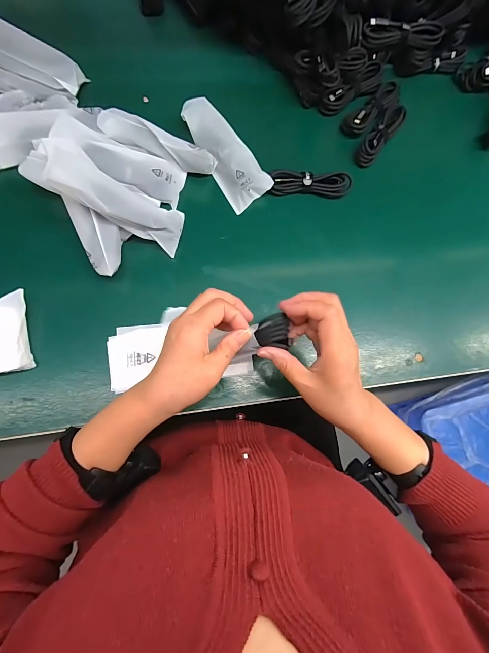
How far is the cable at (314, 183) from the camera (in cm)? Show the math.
Edge pixels: (273, 184), (350, 186)
Real size ≈ 10.6 cm
Size in the image = sqrt((350 - 273)^2 + (186 - 184)^2) = 77 px
Focal length ≈ 310 px
Depth = focal length * real size / size in the image = 310 * 10.6 / 77 = 42.7 cm
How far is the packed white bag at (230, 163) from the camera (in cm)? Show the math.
Edge pixels: (183, 104), (256, 199)
Real size ≈ 15.9 cm
Size in the image = sqrt((256 - 183)^2 + (199 - 104)^2) = 120 px
Depth = focal length * real size / size in the image = 310 * 15.9 / 120 = 41.1 cm
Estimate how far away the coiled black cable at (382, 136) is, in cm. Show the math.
Edge pixels: (402, 105), (356, 165)
Real size ≈ 10.8 cm
Size in the image = sqrt((402 - 356)^2 + (165 - 105)^2) = 76 px
Depth = focal length * real size / size in the image = 310 * 10.8 / 76 = 44.1 cm
